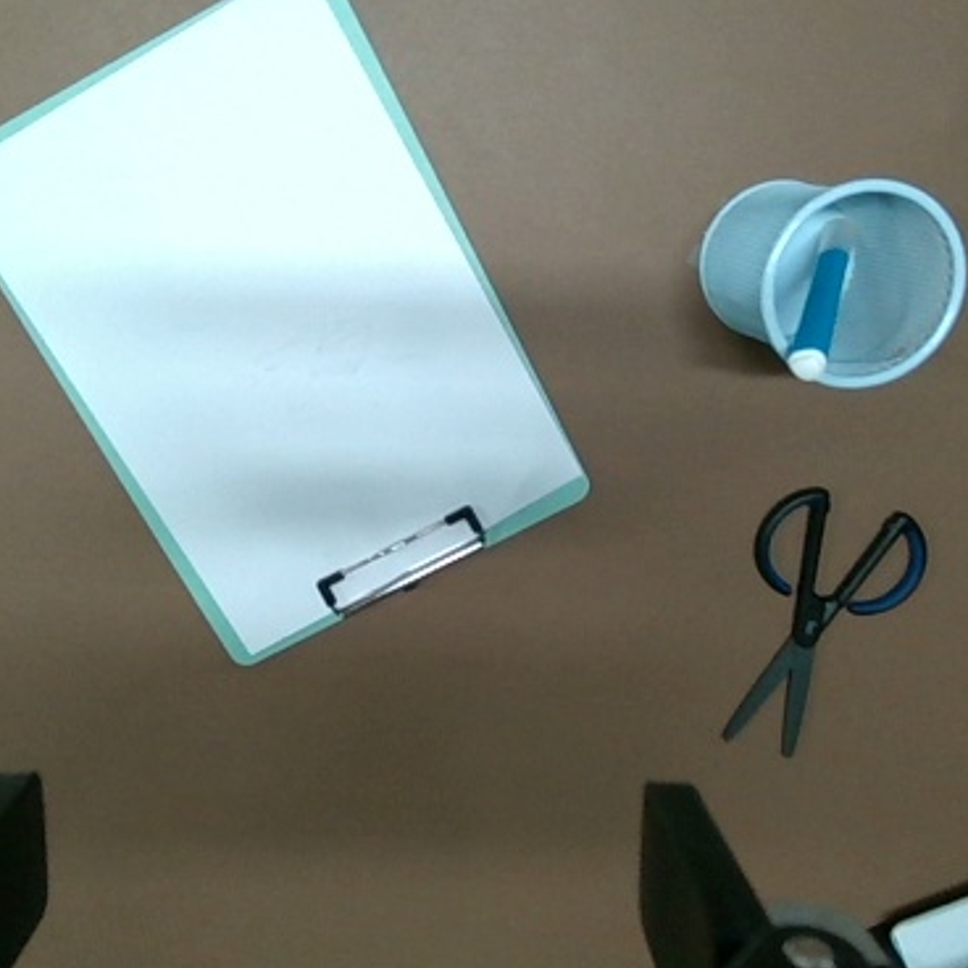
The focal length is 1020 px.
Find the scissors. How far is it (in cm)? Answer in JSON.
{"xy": [814, 608], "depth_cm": 57.1}
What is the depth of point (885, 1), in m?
0.499
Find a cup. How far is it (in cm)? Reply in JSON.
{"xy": [843, 274], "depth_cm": 47.7}
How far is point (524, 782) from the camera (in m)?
0.599
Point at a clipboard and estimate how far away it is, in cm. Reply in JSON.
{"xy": [217, 232], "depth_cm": 51.5}
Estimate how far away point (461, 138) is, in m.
0.509
